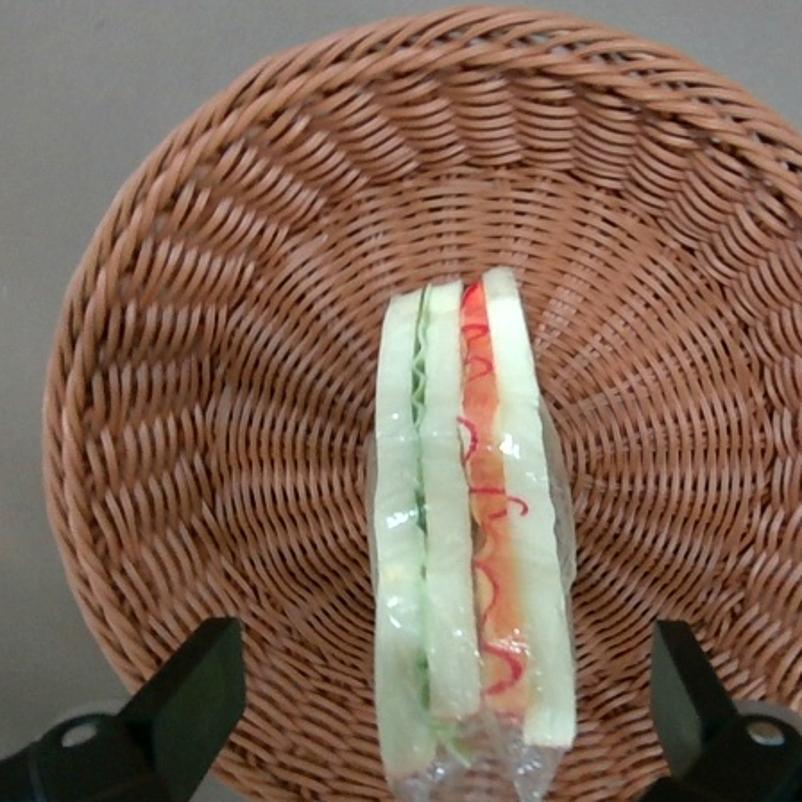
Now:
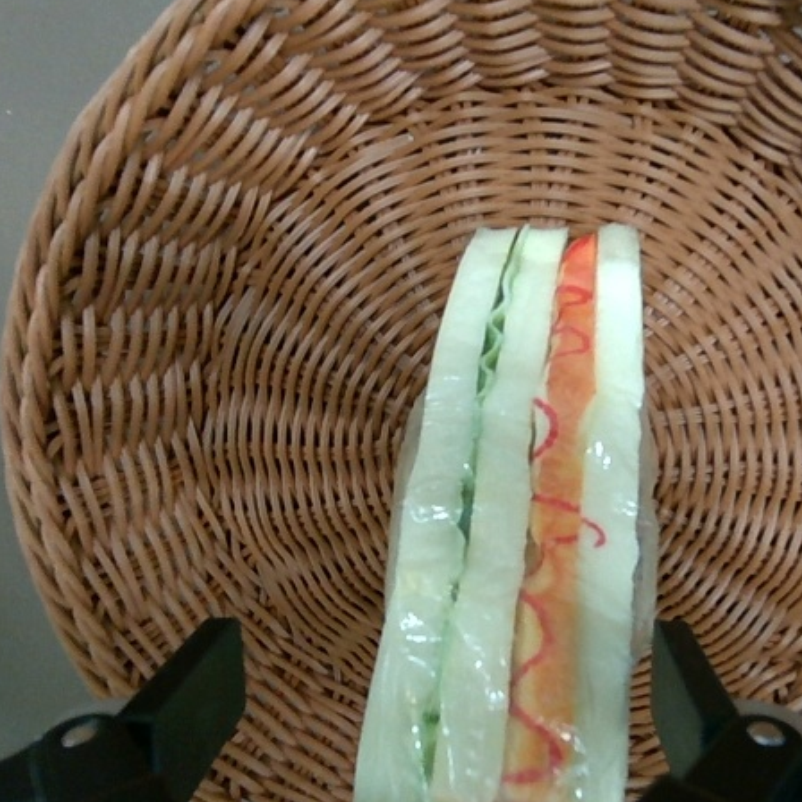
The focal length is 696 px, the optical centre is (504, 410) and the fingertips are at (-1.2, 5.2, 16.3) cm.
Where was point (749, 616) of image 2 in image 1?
[693, 553]
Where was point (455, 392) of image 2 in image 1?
[397, 427]
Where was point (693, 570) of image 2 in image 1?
[636, 525]
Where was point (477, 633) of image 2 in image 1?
[441, 594]
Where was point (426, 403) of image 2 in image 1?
[377, 440]
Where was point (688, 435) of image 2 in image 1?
[600, 417]
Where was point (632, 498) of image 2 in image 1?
[543, 474]
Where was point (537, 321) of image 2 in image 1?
[450, 358]
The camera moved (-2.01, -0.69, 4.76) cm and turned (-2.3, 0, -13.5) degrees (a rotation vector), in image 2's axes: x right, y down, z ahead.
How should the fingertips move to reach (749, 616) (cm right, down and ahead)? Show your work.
In image 1: (693, 553)
Lens distortion: small
With the camera's turn undone = (693, 553) rotated by (2.3, 0, 13.5) degrees = (656, 564)
Disparity in x = 656 − 749 = -93 px
Pixels from centre = 656 − 504 = 152 px
Depth = (focal length × move right − pixels from centre × move ahead) ÷ disparity = (696 × (-2.01) − 152 × 4.76) ÷ (-93) = (-1398.96 − 723.52) ÷ (-93) = -2122.48 ÷ (-93) = 22.8 cm
Right of the camera = (x − centre x) × depth ÷ focal length = (749 − 504) × 22.8 ÷ 696 = 8.0 cm
Down from the camera = (y − centre y) × depth ÷ focal length = (616 − 410) × 22.8 ÷ 696 = 6.7 cm
From the fingertips = (right, down, depth) − fingertips = (8.0, 6.7, 22.8) − (-1.2, 5.2, 16.3) = (9.2, 1.5, 6.5) cm
Between the fingers? no
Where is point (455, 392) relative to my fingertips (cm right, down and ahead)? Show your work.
In image 1: (397, 427)
Lens distortion: small
With the camera's turn undone = (397, 427) rotated by (2.3, 0, 13.5) degrees = (399, 374)
Disparity in x = 399 − 455 = -56 px
Pixels from centre = 399 − 504 = -105 px
Depth = (focal length × move right − pixels from centre × move ahead) ÷ disparity = (696 × (-2.01) − (-105) × 4.76) ÷ (-56) = (-1398.96 − (-499.8)) ÷ (-56) = -899.16 ÷ (-56) = 16.1 cm
Right of the camera = (x − centre x) × depth ÷ focal length = (455 − 504) × 16.1 ÷ 696 = -1.1 cm
Down from the camera = (y − centre y) × depth ÷ focal length = (392 − 410) × 16.1 ÷ 696 = -0.4 cm
From the fingertips = (right, down, depth) − fingertips = (-1.1, -0.4, 16.1) − (-1.2, 5.2, 16.3) = (0.1, -5.6, -0.2) cm
Between the fingers? no
